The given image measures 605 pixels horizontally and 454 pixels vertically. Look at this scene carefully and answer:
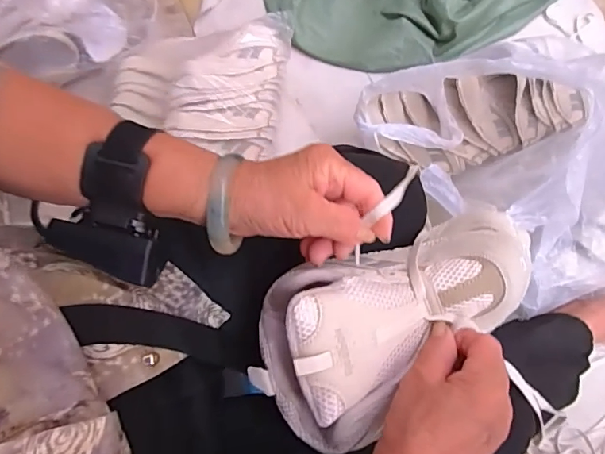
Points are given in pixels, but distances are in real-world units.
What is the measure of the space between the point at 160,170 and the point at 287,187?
0.250ft

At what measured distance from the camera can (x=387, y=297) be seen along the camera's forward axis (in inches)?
12.42

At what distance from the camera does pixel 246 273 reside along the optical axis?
40.4 cm

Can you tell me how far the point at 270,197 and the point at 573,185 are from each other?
1.126 ft

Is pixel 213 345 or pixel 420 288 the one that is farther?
pixel 213 345

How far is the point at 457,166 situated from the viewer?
2.445ft

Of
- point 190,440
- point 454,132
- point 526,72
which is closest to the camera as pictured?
point 190,440

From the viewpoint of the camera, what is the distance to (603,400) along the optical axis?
0.661 m

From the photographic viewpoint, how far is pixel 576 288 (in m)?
0.566

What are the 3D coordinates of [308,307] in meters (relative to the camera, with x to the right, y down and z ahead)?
(0.005, 0.048, 0.288)

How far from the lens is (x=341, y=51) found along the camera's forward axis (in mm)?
894

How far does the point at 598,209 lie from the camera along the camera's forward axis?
21.56 inches

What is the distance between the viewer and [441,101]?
65.1cm

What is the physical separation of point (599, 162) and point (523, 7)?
529 mm

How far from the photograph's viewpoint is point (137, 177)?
0.290 metres

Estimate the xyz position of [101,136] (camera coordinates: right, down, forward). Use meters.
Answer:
(-0.118, -0.054, 0.291)

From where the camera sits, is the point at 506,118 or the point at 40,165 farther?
the point at 506,118

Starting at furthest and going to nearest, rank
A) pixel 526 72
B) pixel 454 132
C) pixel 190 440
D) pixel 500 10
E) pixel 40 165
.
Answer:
pixel 500 10 → pixel 454 132 → pixel 526 72 → pixel 190 440 → pixel 40 165

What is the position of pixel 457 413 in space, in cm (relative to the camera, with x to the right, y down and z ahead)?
(9.0, 10.8, 26.6)

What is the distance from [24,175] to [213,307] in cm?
16.0

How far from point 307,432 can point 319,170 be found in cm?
18.7

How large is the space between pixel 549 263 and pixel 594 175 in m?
0.125
